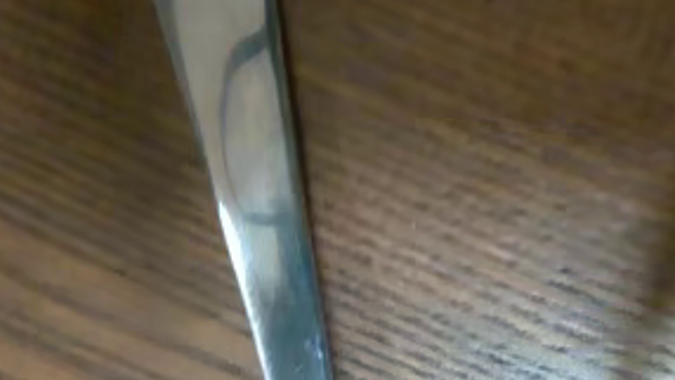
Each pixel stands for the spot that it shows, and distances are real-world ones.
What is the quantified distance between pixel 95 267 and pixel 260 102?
1.48 inches

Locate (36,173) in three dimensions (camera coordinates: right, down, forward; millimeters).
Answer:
(-44, -2, 118)

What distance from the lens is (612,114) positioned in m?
0.10

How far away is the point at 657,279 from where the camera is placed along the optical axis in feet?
0.34

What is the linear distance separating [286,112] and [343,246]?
0.02 meters

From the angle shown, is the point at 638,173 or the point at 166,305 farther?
the point at 166,305

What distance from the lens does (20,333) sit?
12.6cm

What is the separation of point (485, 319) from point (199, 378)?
0.151ft

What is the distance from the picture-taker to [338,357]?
0.12 metres

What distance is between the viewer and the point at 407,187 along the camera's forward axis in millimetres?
107

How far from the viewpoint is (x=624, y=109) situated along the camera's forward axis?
9.8 cm

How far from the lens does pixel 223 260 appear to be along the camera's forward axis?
0.379 feet

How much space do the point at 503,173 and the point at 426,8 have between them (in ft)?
0.08

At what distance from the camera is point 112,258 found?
0.391ft

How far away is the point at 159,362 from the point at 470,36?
0.227ft

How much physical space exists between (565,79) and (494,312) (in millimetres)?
34

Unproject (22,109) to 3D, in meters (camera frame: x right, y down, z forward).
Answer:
(-0.045, -0.011, 0.116)

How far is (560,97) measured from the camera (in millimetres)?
99

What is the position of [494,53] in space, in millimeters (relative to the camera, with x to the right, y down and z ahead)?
(21, -18, 100)
